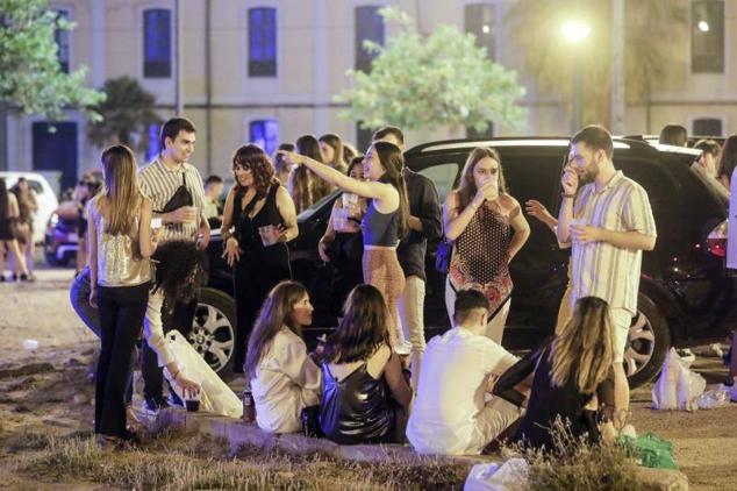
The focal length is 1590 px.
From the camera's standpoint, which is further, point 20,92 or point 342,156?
point 20,92

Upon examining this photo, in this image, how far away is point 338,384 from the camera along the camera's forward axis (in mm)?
8805

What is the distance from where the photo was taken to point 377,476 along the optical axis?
8266 millimetres

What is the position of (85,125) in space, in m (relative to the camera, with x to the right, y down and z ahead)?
(-8.74, -3.72, 49.16)

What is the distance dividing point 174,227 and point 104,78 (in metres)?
39.7

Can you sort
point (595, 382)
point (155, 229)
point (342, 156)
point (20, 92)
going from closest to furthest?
1. point (595, 382)
2. point (155, 229)
3. point (342, 156)
4. point (20, 92)

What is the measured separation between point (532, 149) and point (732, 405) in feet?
8.04

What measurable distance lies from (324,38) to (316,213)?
36.7m

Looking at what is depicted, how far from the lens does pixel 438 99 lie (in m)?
43.3

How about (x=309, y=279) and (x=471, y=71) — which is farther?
(x=471, y=71)

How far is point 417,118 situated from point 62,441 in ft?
112

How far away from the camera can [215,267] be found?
1237 cm

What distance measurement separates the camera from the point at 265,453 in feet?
30.2

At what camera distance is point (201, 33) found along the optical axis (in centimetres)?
4878

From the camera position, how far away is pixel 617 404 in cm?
840

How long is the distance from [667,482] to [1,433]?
193 inches

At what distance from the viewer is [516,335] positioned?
465 inches

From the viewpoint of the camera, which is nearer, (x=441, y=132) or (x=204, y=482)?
(x=204, y=482)

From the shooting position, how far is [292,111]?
4850 cm

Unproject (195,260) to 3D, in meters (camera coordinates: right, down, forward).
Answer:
(-1.12, 0.09, 10.37)

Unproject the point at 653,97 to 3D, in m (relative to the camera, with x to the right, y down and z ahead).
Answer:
(8.14, -4.23, 45.41)

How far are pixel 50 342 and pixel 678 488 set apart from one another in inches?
391

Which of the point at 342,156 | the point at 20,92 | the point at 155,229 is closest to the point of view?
the point at 155,229
